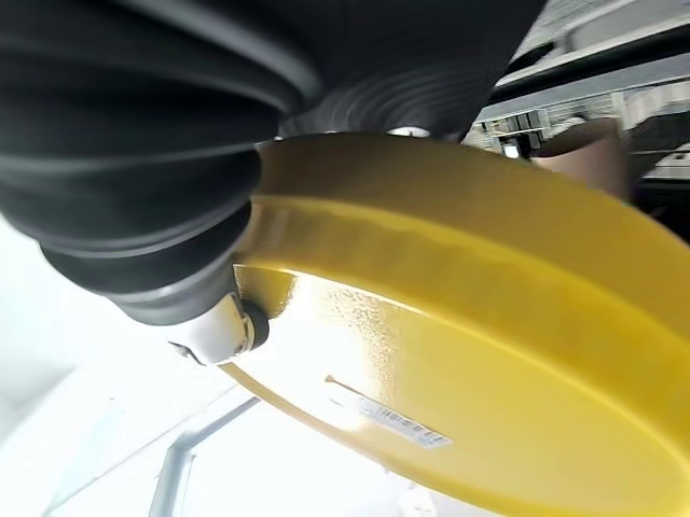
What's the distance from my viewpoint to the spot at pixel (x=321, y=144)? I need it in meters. That's 0.085 meters.
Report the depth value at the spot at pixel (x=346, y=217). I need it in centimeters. That's 7.4 centimeters.
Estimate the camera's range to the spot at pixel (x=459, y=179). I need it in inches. Around 2.8 inches.
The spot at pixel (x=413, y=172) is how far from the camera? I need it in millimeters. 74 millimeters, roughly.
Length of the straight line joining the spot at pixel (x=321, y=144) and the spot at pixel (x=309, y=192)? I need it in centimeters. My estimate is 1.5 centimeters.
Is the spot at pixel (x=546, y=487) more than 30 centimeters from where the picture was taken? No.
